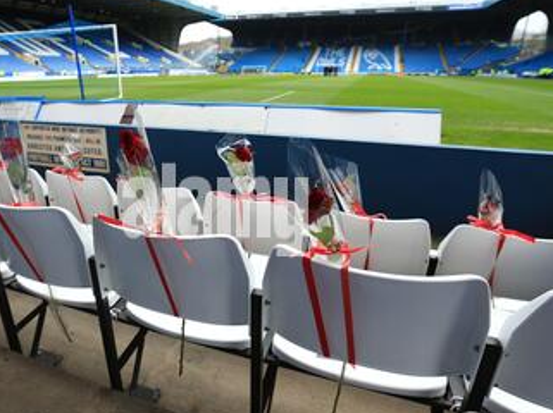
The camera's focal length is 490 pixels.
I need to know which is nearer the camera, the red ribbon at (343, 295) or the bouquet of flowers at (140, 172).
The red ribbon.
